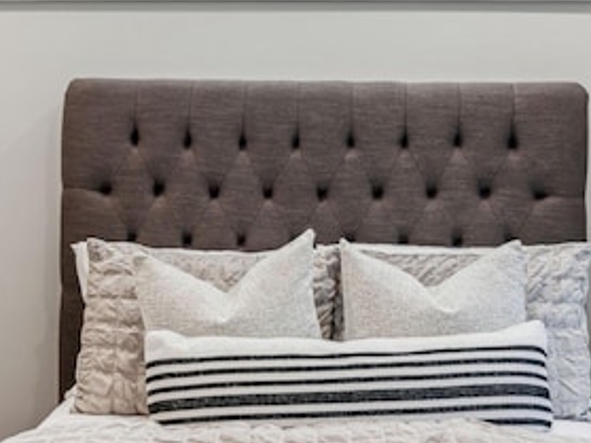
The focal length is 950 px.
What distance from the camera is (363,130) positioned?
8.99 ft

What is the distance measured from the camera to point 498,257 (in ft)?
8.04

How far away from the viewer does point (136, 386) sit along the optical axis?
7.74 ft

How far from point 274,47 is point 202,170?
1.45 ft

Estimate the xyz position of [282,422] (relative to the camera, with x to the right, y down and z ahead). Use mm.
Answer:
(-26, 441, 2124)

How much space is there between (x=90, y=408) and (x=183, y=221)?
61 cm

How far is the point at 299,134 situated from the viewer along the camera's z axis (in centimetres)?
275

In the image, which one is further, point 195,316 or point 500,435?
point 195,316

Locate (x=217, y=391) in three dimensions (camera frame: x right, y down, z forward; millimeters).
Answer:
(-173, 376, 2156)

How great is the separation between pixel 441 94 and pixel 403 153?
0.68 feet

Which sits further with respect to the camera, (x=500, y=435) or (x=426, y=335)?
(x=426, y=335)

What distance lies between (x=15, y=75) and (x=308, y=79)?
0.88 metres

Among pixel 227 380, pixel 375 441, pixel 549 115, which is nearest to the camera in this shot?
pixel 375 441

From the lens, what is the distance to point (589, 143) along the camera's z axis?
2842 millimetres

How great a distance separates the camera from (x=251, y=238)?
8.98 feet

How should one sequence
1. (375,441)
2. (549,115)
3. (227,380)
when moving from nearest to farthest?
1. (375,441)
2. (227,380)
3. (549,115)

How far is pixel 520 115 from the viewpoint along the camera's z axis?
2715 mm

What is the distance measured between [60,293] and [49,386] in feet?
0.95

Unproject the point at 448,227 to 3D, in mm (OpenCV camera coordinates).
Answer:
(439, 17, 2718)

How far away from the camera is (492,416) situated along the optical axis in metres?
2.14

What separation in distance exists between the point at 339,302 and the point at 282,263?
22 cm

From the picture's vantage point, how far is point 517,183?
2714mm

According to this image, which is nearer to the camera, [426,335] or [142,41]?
[426,335]
